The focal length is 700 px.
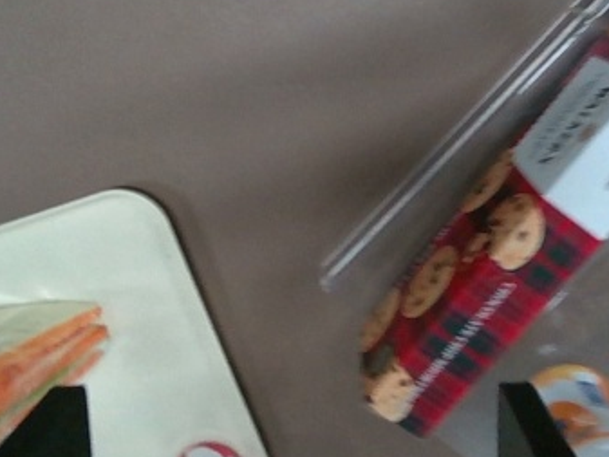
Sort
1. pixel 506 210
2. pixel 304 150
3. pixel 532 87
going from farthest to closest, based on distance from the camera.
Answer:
pixel 304 150 > pixel 532 87 > pixel 506 210

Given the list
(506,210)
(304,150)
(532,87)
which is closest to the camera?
(506,210)

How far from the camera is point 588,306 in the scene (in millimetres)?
465

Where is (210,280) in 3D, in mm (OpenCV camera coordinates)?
(-64, 35, 489)

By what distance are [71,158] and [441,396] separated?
0.280 m

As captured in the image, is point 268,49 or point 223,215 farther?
point 223,215

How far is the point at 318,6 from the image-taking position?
42.0cm

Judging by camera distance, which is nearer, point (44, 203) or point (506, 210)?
point (506, 210)

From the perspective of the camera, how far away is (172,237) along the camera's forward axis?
0.476m

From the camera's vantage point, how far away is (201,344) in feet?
1.649

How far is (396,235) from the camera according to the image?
0.466m

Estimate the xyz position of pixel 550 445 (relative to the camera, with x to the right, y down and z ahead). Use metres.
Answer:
(0.040, 0.035, 0.114)

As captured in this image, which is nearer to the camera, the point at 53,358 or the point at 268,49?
the point at 268,49

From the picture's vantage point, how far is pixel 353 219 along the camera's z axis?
1.526 ft

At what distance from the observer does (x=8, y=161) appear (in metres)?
0.473

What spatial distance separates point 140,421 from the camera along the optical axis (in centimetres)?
52.9

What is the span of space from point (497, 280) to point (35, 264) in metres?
0.316

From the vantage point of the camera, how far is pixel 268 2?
42.3 cm

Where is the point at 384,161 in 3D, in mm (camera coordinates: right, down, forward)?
(52, -44, 450)

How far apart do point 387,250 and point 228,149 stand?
12.5cm

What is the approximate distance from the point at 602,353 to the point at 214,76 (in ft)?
1.051

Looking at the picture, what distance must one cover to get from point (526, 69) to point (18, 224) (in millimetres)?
351

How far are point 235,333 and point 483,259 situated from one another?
210 mm
